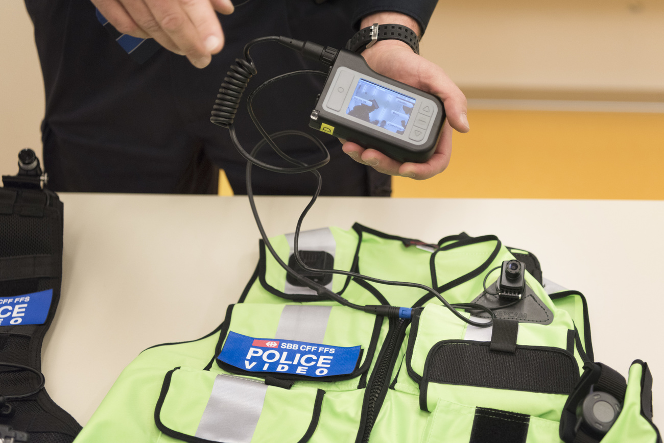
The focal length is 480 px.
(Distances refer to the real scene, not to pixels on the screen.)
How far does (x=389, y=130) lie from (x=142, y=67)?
19.3 inches

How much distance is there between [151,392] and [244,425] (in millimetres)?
133

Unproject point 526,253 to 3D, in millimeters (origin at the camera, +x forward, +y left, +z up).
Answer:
(787, -316, -53)

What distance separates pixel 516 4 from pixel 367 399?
2081mm

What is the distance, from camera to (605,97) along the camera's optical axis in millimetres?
2250

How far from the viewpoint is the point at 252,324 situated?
28.1 inches

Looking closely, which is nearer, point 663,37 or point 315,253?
point 315,253

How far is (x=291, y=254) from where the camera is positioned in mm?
795

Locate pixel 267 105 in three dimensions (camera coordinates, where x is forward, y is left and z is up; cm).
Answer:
(91, 12, 22)

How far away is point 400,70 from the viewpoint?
0.73 m

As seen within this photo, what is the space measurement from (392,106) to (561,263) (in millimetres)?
426

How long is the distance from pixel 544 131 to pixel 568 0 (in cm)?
58

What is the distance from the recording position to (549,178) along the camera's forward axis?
222 centimetres

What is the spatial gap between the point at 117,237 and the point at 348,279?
47 cm

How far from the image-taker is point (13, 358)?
0.72 meters

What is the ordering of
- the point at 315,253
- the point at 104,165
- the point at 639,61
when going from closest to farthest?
the point at 315,253
the point at 104,165
the point at 639,61

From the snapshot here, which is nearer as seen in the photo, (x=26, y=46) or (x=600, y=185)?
(x=26, y=46)

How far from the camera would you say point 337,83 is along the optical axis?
2.25 feet

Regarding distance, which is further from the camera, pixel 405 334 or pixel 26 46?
pixel 26 46

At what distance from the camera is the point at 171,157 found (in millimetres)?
994

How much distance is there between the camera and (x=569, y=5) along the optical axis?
7.01 ft

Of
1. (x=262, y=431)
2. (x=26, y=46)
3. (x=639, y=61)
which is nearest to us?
(x=262, y=431)

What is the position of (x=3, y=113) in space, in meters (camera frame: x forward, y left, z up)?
(1.78, 1.21, 0.40)
